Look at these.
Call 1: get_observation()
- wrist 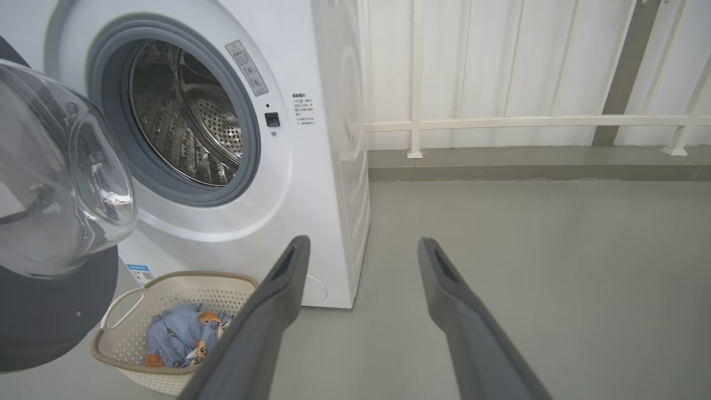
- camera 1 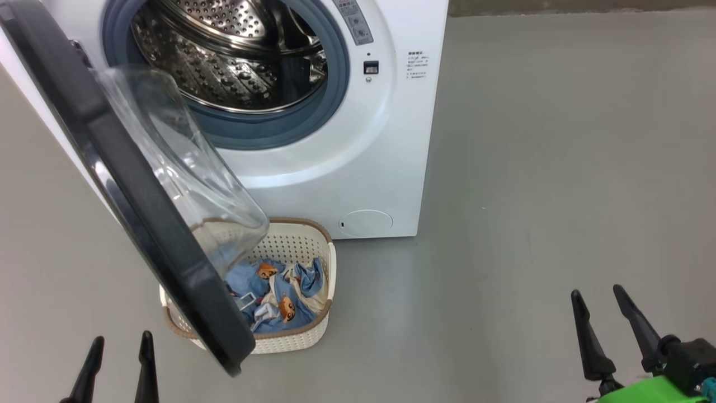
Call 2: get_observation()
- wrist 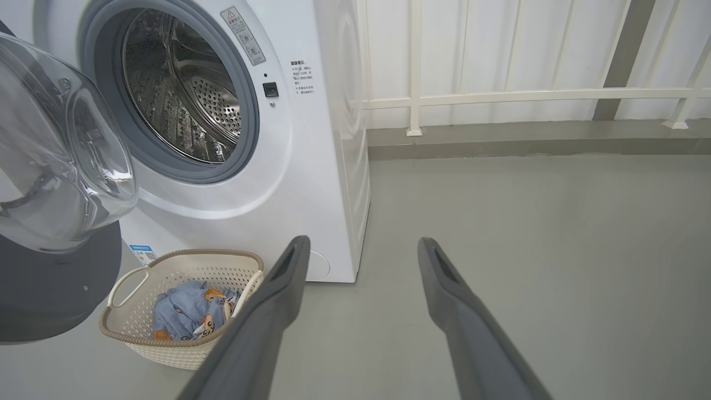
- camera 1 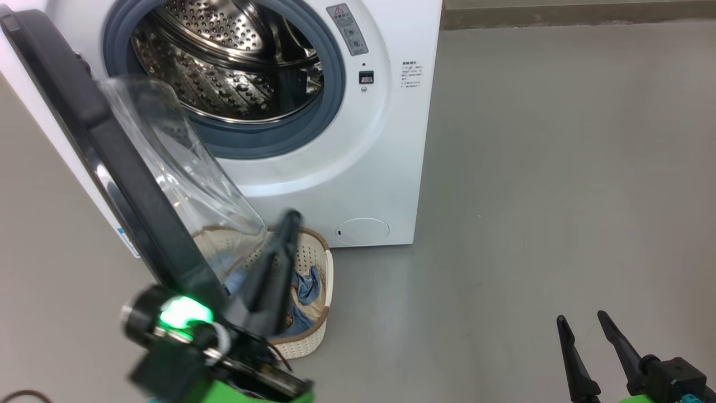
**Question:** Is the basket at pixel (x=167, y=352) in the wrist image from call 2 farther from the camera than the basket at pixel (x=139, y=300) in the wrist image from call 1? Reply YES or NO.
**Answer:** NO.

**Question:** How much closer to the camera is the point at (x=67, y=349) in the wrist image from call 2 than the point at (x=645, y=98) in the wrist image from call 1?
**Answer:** 0.454 m.

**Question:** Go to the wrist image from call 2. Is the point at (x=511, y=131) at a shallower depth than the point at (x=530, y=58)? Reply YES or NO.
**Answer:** NO.

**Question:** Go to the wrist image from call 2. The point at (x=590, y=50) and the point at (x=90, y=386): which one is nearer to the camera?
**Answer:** The point at (x=90, y=386).

